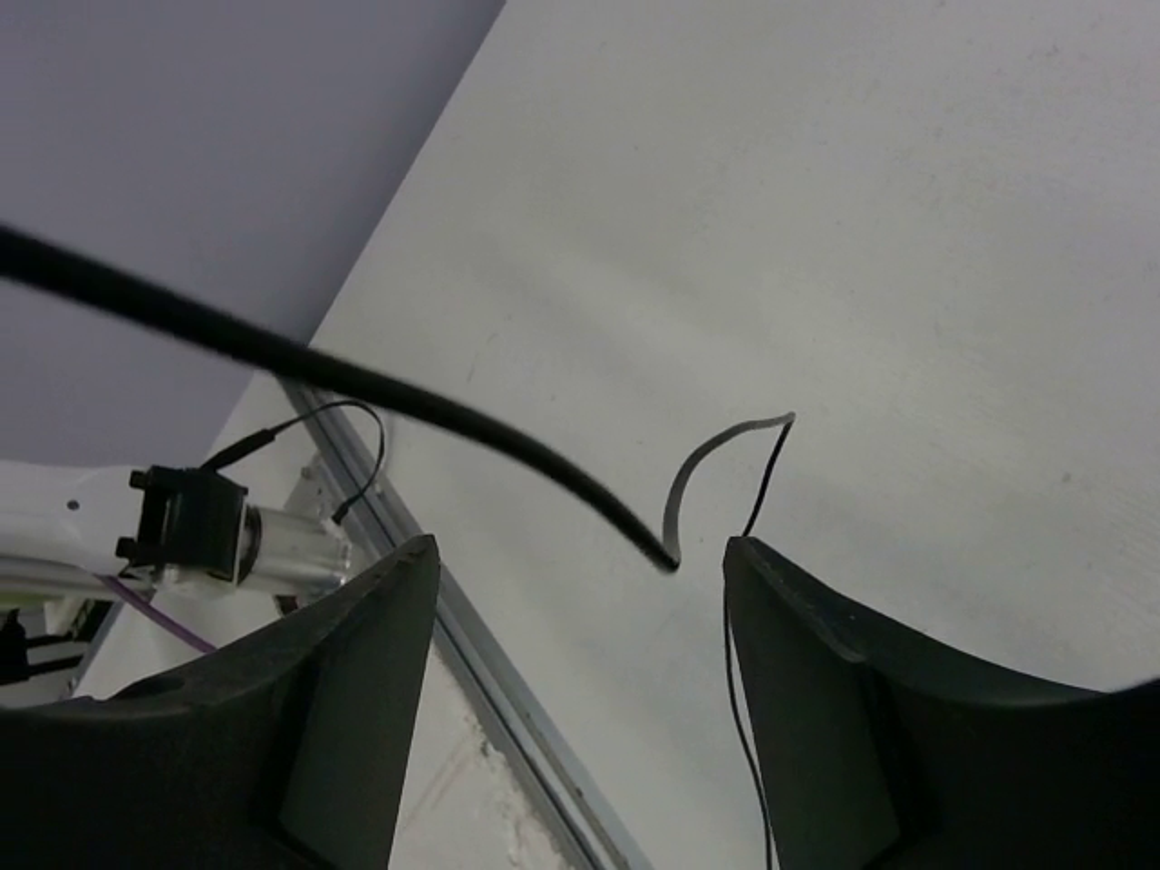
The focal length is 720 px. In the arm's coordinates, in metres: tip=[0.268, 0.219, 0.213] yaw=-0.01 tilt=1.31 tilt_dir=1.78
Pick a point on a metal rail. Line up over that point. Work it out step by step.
Metal rail: at (589, 834)
Going straight down, the gripper lands at: (901, 643)
Error right in the image ≈ -0.176 m
Error up in the image ≈ -0.086 m
Image right, in the arm's axes = (cos(yaw), sin(yaw)) = (cos(-0.01), sin(-0.01)) = (1.000, -0.010)
Image up, in the arm's axes = (-sin(yaw), cos(yaw)) = (0.010, 1.000)
Move = error right × image right + error up × image up = -0.176 × (1.000, -0.010) + (-0.086) × (0.010, 1.000) = (-0.177, -0.084) m
Goal = tip + move = (0.268, 0.219) + (-0.177, -0.084) = (0.091, 0.135) m
Distance to move = √((-0.177)² + (-0.084)²) = 0.196 m
Lined up before the move (within 0.02 m)? 0.196 ≥ 0.02, so no
